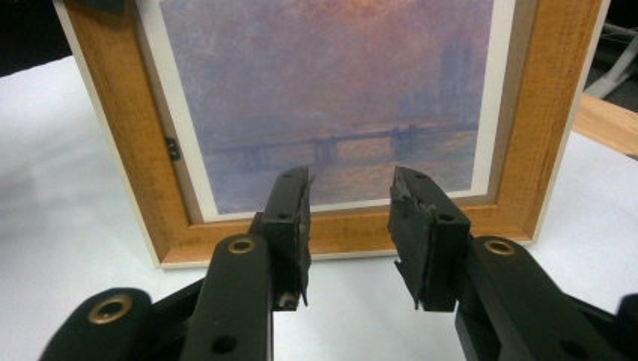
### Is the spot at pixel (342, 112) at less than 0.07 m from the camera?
No.

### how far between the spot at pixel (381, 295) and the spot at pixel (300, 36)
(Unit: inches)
6.1 in

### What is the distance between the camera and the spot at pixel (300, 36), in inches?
Close to 6.1 in.

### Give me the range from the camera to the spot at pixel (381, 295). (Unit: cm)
About 20.2 cm from the camera.

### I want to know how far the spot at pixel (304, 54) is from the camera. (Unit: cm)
16.0 cm, roughly.

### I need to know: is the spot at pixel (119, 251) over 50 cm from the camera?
No.

